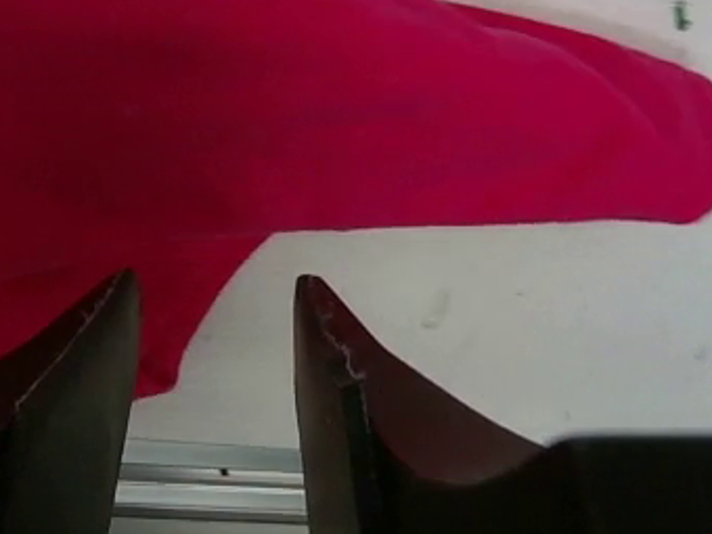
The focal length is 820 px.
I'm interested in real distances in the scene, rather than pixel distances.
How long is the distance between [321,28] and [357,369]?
9.0 centimetres

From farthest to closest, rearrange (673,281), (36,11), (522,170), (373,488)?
(673,281) > (522,170) > (36,11) > (373,488)

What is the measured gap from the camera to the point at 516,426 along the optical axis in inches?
11.06

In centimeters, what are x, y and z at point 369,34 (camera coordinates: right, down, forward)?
(0.3, -4.9, 17.1)

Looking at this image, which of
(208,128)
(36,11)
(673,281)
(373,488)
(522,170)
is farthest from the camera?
(673,281)

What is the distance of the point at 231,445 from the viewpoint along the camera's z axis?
263 mm

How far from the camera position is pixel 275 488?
0.28m

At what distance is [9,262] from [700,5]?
0.18m

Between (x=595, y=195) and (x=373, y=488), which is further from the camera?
(x=595, y=195)

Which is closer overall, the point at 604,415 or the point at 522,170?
the point at 522,170

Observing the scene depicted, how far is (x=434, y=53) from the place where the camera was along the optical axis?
176 millimetres

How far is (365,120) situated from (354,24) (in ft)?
0.07

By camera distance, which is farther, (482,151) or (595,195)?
(595,195)

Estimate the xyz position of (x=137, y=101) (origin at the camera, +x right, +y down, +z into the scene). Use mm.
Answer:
(-47, -35, 169)

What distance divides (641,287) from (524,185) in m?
0.08

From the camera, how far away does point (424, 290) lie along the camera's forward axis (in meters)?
0.24

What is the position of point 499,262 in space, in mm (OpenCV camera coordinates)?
(41, -2, 245)

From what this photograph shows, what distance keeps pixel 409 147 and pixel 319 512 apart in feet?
0.33

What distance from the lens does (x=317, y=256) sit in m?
0.23

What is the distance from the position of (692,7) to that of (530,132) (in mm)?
62

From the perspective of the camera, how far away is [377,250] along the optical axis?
0.23 m

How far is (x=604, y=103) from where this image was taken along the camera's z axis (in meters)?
0.19

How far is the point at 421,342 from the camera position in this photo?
0.26 metres
